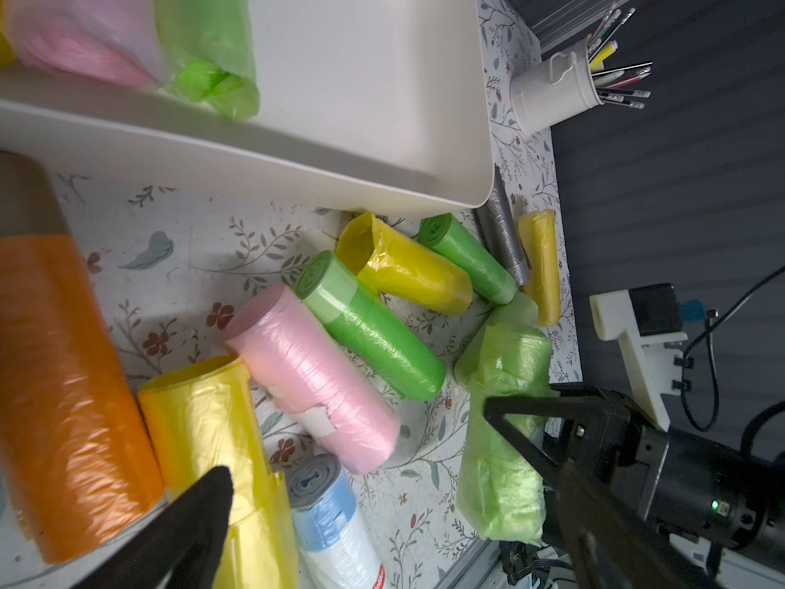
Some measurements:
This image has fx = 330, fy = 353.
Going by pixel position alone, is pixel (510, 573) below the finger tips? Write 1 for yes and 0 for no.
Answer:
1
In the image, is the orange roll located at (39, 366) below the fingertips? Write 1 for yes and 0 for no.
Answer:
0
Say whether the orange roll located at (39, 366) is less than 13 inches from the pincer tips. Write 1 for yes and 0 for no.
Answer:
1
